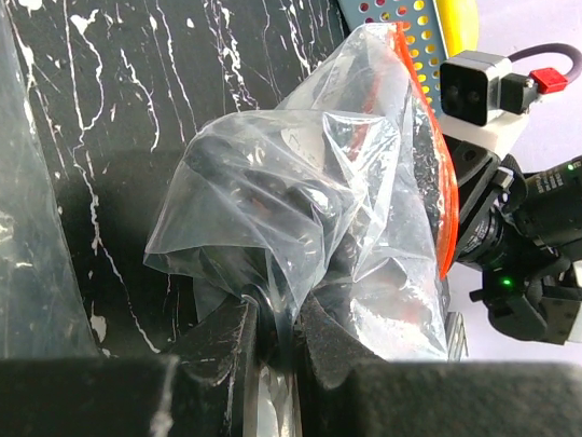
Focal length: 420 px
1. How much further from the camera does the spot at pixel (x=569, y=164) appear to be than the spot at pixel (x=139, y=250) in millimeters?
148 mm
2. Estimate the distance between the camera and the spot at pixel (x=433, y=367). Report lengths in millimeters.
33 mm
3. Give the depth of the spot at pixel (x=331, y=229) relative to the camera. Report lengths in millimeters.
122 mm
4. I'd like the distance from the camera to the spot at pixel (x=104, y=354). Report lengths in millimeters.
138 mm
5. Depth of the spot at pixel (x=221, y=341) from the viewer in millimeters?
86 mm
